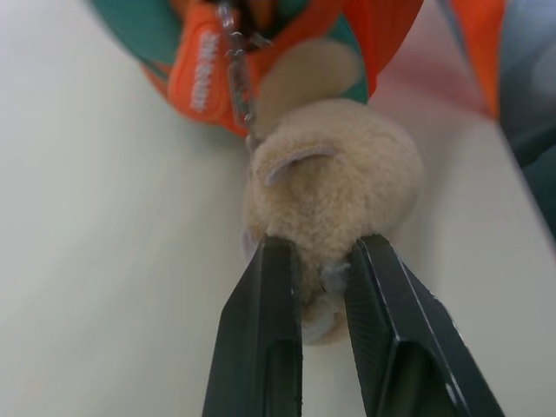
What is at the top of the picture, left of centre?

It is an orange and teal fabric item, with pale lettering on an orange part.

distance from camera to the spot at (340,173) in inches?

3.3

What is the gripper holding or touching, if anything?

A beige plush toy

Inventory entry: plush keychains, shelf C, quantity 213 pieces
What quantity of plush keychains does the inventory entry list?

The entry lists 213 pieces.

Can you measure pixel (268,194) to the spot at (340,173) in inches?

0.7

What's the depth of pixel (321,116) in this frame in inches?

3.7

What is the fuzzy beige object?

It is a small plush toy.

